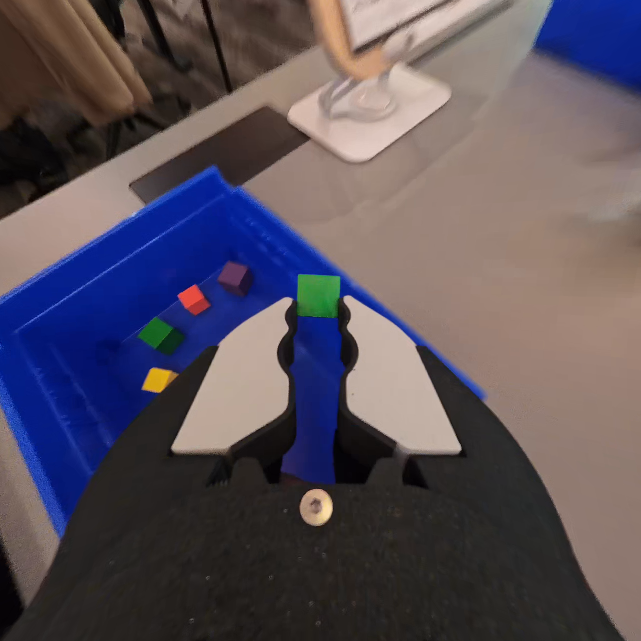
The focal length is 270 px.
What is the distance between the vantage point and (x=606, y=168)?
0.361 meters

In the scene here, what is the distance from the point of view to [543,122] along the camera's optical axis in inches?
15.80

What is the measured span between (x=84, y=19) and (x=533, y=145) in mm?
1415

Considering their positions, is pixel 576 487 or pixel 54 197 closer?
pixel 576 487

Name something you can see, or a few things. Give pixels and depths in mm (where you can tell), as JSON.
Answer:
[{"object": "dark green cube", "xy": [160, 335], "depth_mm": 260}, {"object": "yellow cube", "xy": [158, 380]}, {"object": "bright green cube", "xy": [318, 295], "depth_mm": 128}, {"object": "red cube", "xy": [193, 299], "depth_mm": 279}, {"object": "purple cube", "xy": [235, 278], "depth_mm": 282}]

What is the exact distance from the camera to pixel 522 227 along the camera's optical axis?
33.0 cm

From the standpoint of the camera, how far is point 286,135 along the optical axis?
16.09 inches

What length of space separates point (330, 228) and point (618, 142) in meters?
0.433

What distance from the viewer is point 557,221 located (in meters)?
0.331

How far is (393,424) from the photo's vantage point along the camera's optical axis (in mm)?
68

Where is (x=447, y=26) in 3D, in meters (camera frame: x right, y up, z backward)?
(0.124, 0.289, -0.264)

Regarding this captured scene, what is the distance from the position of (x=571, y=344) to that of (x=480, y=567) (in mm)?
325

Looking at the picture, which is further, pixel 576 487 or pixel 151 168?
pixel 151 168

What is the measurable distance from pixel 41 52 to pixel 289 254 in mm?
1312

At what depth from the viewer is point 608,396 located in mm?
252

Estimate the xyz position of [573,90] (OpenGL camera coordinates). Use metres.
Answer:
(0.401, 0.365, -0.427)

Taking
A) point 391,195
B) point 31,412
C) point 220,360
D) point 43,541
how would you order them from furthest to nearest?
point 391,195
point 43,541
point 31,412
point 220,360

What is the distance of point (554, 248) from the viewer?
317mm
